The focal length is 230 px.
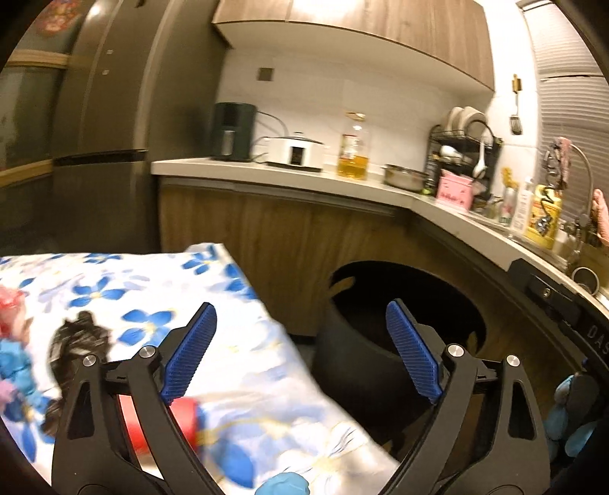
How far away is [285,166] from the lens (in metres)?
0.973

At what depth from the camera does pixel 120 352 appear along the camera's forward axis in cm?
17.0

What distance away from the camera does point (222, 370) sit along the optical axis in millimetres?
206

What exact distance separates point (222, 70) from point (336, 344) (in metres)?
1.489

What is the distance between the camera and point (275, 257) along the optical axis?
865 millimetres

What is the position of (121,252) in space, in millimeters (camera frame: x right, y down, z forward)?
(-726, 40, 723)

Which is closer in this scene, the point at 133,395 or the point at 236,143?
the point at 133,395

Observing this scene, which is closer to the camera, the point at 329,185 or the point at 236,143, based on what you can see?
the point at 329,185

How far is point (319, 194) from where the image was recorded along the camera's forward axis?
2.568 ft

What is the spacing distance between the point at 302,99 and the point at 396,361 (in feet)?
4.375

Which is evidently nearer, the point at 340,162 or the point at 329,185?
the point at 329,185

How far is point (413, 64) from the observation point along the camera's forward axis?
2.876 feet

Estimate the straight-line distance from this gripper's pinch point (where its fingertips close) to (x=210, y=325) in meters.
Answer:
0.053

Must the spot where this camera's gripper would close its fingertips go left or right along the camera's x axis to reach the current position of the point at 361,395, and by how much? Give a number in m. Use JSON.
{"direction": "right", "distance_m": 0.061}

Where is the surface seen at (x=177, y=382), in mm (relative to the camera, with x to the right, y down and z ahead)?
(-43, 49, 61)

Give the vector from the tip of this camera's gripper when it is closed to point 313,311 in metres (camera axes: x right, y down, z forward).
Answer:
(0.047, 0.261, 0.832)

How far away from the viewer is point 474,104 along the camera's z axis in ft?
3.065

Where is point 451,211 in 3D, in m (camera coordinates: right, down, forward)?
(0.422, -0.086, 0.556)

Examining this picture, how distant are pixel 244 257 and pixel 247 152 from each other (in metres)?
0.541

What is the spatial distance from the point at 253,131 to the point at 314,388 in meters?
1.160

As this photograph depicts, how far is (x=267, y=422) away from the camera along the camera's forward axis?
0.158 meters

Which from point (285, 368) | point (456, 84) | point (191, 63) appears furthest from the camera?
point (456, 84)

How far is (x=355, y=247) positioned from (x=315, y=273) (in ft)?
0.601

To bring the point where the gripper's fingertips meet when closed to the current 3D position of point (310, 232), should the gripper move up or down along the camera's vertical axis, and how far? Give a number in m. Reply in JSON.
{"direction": "up", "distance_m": 0.072}

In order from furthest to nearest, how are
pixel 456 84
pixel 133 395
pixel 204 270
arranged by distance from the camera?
pixel 456 84 → pixel 204 270 → pixel 133 395

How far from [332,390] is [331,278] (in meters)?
0.137

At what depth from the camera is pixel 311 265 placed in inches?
34.47
